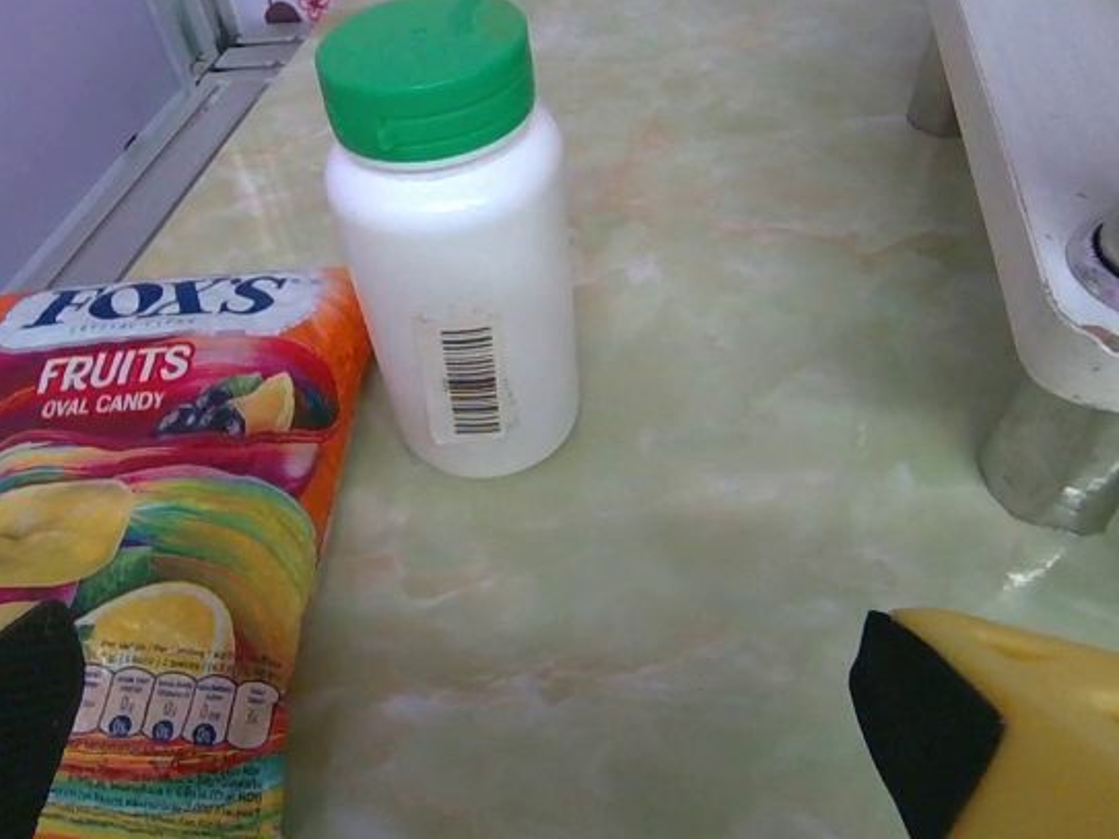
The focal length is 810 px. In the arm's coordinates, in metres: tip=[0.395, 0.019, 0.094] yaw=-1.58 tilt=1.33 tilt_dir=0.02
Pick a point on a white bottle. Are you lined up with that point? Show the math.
White bottle: at (444, 163)
Spot straight below the gripper: (527, 819)
Gap right in the picture ≈ -0.004 m
Gap up in the picture ≈ 0.078 m
Picture right, in the arm's axes = (cos(yaw), sin(yaw)) = (cos(-1.58), sin(-1.58)) = (-0.009, -1.000)
Picture up, in the arm's axes = (-sin(yaw), cos(yaw)) = (1.000, -0.009)
Move = gap right × picture right + gap up × picture up = -0.004 × (-0.009, -1.000) + 0.078 × (1.000, -0.009) = (0.078, 0.003) m
Target = tip + move = (0.395, 0.019) + (0.078, 0.003) = (0.473, 0.022) m
Distance to move = √(0.078² + 0.003²) = 0.078 m
Lined up (within 0.02 m)? 0.078 ≥ 0.02, so no
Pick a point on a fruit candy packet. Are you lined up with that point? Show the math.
Fruit candy packet: at (126, 452)
Spot straight below the gripper: (527, 819)
Gap right in the picture ≈ -0.089 m
Gap up in the picture ≈ 0.070 m
Picture right, in the arm's axes = (cos(yaw), sin(yaw)) = (cos(-1.58), sin(-1.58)) = (-0.009, -1.000)
Picture up, in the arm's axes = (-sin(yaw), cos(yaw)) = (1.000, -0.009)
Move = gap right × picture right + gap up × picture up = -0.089 × (-0.009, -1.000) + 0.070 × (1.000, -0.009) = (0.071, 0.088) m
Target = tip + move = (0.395, 0.019) + (0.071, 0.088) = (0.466, 0.107) m
Distance to move = √(0.071² + 0.088²) = 0.113 m
Lined up (within 0.02 m)? 0.113 ≥ 0.02, so no
